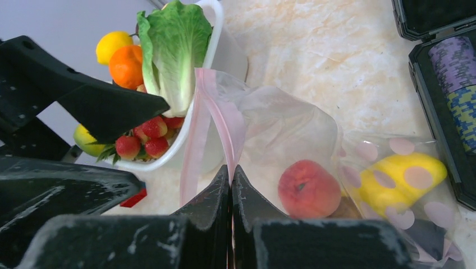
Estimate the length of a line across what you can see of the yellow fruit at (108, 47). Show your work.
True size ≈ 8.3 cm
Opposite edges: (97, 57), (127, 33)
Apparent size = √((127 − 97)² + (57 − 33)²) = 38 px
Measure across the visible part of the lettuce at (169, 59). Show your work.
True size ≈ 9.7 cm
Opposite edges: (143, 62), (205, 55)
Apparent size = √((205 − 143)² + (62 − 55)²) = 62 px
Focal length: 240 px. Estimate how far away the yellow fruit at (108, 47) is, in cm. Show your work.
Distance = focal length × true size / apparent size = 240 × 8.3 / 38 = 52.4 cm
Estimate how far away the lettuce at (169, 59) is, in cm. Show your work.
Distance = focal length × true size / apparent size = 240 × 9.7 / 62 = 37.5 cm
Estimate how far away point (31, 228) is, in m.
0.12
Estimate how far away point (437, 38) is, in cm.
30.5
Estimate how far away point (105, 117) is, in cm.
20.5
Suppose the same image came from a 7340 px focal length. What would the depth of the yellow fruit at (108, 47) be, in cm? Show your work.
Distance = focal length × true size / apparent size = 7340 × 8.3 / 38 = 1603.2 cm
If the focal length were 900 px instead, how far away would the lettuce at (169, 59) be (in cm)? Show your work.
Distance = focal length × true size / apparent size = 900 × 9.7 / 62 = 140.8 cm
